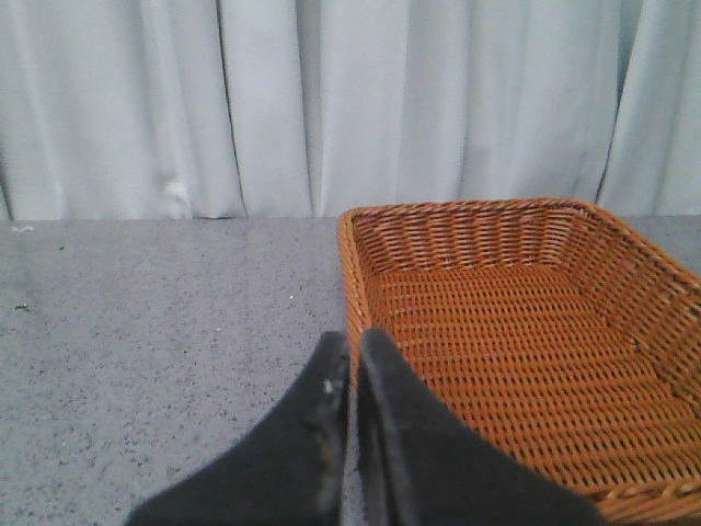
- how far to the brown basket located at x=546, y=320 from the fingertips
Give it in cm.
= 34.8
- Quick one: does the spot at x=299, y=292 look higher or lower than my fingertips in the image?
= higher
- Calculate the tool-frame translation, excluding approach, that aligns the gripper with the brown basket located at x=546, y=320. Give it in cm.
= 15.8 right / 13.7 down
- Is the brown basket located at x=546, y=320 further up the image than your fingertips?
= yes
